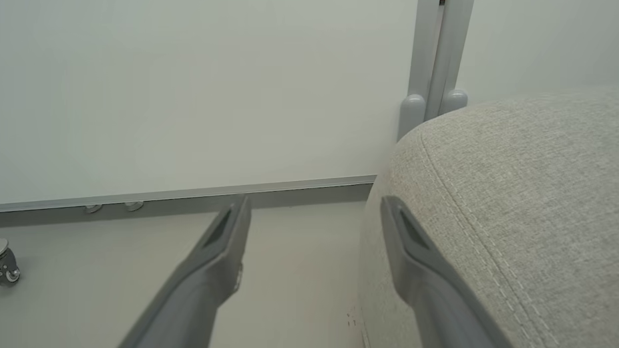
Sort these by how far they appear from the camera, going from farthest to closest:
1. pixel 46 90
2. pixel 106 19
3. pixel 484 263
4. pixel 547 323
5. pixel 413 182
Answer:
pixel 46 90 → pixel 106 19 → pixel 413 182 → pixel 484 263 → pixel 547 323

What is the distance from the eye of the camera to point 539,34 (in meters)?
0.49

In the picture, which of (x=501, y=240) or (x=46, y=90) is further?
(x=46, y=90)

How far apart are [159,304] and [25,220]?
877mm

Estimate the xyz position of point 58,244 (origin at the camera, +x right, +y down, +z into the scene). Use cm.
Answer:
(-50.3, 14.2, 63.4)

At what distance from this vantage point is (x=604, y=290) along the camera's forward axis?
5.15 inches

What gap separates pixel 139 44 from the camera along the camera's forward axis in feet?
1.53

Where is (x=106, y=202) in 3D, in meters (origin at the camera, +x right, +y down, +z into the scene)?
(-0.400, 0.056, 0.633)

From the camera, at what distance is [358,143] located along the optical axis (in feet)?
1.92

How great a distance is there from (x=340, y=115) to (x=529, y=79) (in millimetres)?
311

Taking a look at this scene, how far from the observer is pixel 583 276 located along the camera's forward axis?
0.14m

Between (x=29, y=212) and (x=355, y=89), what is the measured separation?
0.78 meters

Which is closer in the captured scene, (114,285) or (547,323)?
(547,323)

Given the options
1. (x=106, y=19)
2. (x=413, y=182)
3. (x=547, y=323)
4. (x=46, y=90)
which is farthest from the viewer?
(x=46, y=90)

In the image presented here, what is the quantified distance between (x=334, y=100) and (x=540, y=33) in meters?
0.32

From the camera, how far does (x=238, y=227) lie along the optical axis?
0.10 meters

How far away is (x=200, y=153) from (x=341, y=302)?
34.5cm

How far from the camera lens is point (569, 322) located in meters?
0.13

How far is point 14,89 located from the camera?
492 mm

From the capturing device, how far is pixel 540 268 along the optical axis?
14.9 cm

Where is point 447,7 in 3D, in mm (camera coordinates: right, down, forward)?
(198, -239, 472)

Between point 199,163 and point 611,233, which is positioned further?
point 199,163

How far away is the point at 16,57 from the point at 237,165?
1.207 ft
